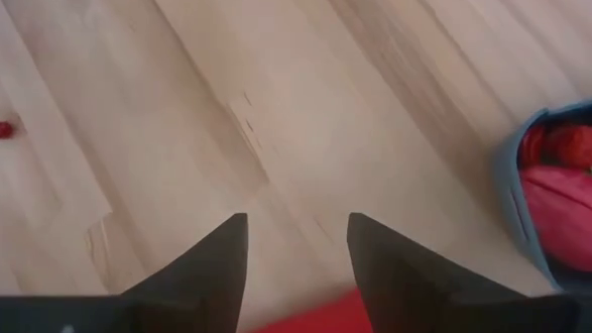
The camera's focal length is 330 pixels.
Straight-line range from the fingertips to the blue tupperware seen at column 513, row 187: 4.9 inches.
